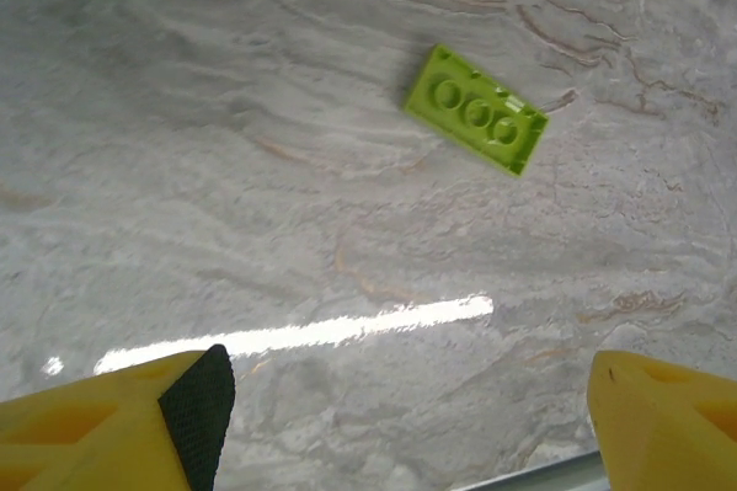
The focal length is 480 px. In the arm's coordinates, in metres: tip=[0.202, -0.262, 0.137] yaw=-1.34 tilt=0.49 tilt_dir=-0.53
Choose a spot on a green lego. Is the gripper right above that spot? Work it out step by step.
Green lego: at (455, 97)
Where the gripper would land: (308, 252)
Offset right in the picture: about 0.063 m
Offset up in the picture: about 0.066 m
Picture right, in the arm's axes = (cos(yaw), sin(yaw)) = (cos(-1.34), sin(-1.34)) = (0.229, -0.973)
Picture up, in the arm's axes = (-sin(yaw), cos(yaw)) = (0.973, 0.229)
Move = offset right * picture right + offset up * picture up = 0.063 * (0.229, -0.973) + 0.066 * (0.973, 0.229) = (0.079, -0.046) m
Target = tip + move = (0.202, -0.262) + (0.079, -0.046) = (0.281, -0.308) m
Distance to move = sqrt(0.079^2 + (-0.046)^2) = 0.091 m
Lined up (within 0.02 m)? 0.091 >= 0.02, so no
